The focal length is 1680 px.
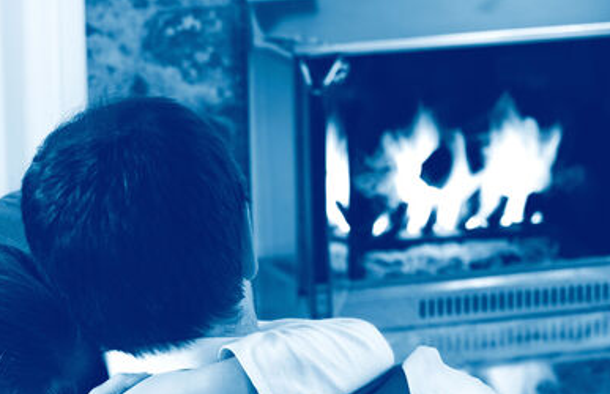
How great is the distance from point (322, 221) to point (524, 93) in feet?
1.83

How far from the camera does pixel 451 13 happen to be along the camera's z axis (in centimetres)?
346

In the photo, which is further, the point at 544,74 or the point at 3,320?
the point at 544,74

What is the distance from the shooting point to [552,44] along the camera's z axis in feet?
11.8

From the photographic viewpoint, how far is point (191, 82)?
11.3ft

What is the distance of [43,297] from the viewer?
1508mm

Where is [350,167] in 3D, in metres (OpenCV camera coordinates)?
(0.10, -0.06, 3.57)

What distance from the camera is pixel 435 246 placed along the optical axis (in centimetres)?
369

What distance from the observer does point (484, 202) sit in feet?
12.0

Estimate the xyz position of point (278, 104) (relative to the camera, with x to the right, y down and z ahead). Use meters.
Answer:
(-0.05, -0.19, 3.44)

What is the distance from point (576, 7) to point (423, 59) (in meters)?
0.34

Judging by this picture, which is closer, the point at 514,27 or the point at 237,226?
the point at 237,226

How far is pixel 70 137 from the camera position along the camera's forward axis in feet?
4.93

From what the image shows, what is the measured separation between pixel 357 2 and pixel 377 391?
211 centimetres

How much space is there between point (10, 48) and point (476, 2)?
3.12 ft

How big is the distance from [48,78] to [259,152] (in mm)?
451

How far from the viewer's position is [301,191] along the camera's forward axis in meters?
3.41

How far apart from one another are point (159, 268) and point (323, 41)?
1.97 m

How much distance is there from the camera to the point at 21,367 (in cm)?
150

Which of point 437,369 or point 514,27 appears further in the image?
point 514,27

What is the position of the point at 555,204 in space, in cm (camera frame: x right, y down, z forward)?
(56, 2, 370)
